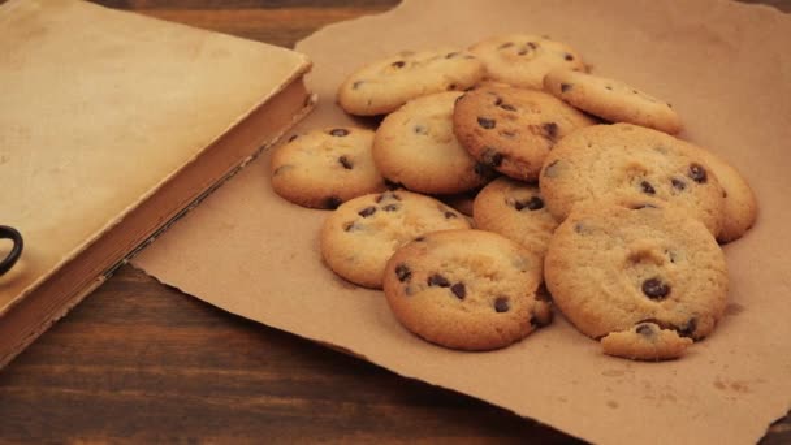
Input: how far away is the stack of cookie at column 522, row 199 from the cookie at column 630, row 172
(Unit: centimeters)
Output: ~3.9 centimeters
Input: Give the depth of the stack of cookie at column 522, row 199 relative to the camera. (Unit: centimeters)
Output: ~45.2 centimeters
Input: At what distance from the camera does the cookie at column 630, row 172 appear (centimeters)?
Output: ~44.4 centimeters
